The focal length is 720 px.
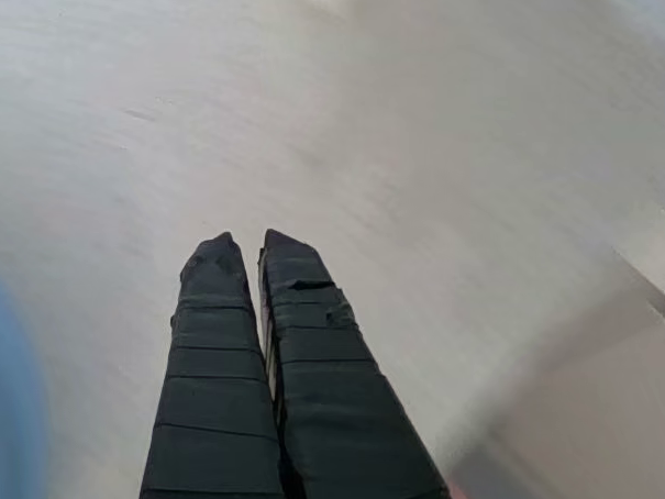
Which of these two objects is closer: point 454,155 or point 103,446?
point 103,446

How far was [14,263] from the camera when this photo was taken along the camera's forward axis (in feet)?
0.800

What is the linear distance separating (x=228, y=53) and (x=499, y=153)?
124 mm

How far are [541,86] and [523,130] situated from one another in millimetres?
28

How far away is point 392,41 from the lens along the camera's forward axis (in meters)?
0.338

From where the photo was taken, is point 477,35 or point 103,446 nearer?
point 103,446

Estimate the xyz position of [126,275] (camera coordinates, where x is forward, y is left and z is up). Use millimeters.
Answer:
(253, 75, -9)

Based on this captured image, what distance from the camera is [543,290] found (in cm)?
30.9

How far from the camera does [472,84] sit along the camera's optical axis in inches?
13.41

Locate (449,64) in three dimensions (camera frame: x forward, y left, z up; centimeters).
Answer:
(34.2, -5.0, 8.3)

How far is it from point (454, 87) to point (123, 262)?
17.0 centimetres

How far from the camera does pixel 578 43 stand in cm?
37.2

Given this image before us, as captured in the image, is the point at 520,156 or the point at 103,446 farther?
the point at 520,156

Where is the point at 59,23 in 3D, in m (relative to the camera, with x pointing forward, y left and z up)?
(0.291, 0.115, 0.096)

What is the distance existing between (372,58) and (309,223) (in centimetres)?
9.1

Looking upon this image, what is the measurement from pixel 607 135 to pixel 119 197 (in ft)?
0.726

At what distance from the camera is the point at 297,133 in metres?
0.301

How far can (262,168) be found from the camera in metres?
0.289

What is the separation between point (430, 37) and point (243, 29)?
8.7 cm

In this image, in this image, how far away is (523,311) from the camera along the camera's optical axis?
301 mm

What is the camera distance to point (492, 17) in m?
0.363
